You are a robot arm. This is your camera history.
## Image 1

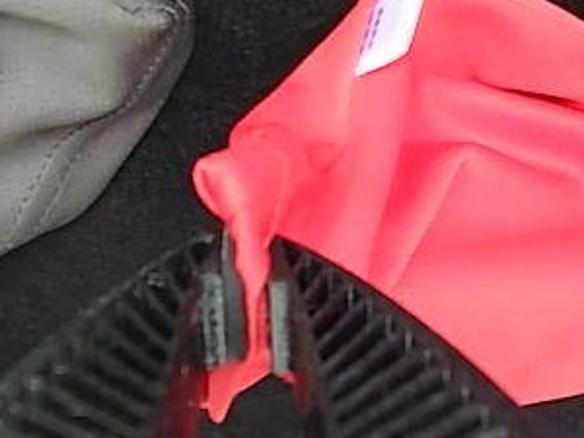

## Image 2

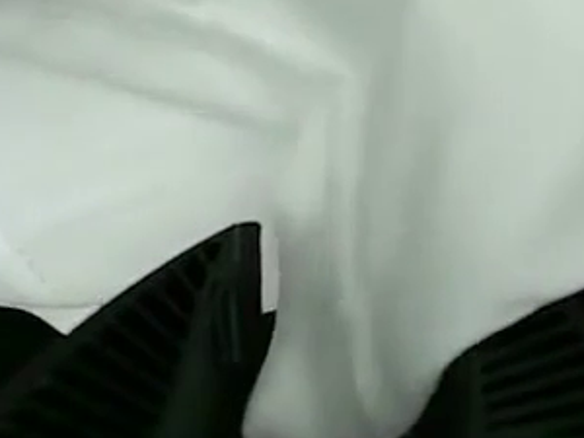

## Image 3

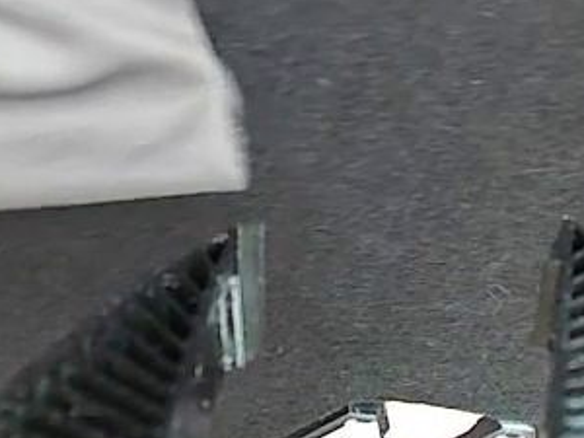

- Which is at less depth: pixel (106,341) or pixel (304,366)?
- Pixel (106,341)
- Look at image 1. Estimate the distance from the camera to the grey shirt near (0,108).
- Roughly 20.3 cm
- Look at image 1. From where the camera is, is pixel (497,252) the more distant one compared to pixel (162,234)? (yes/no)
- No
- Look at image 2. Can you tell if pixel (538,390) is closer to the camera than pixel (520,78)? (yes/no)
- Yes
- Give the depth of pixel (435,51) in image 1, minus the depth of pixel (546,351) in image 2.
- 7.8 cm
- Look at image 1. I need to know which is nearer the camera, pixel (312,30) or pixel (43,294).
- Pixel (312,30)
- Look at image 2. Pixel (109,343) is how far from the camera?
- Roughly 11.1 cm
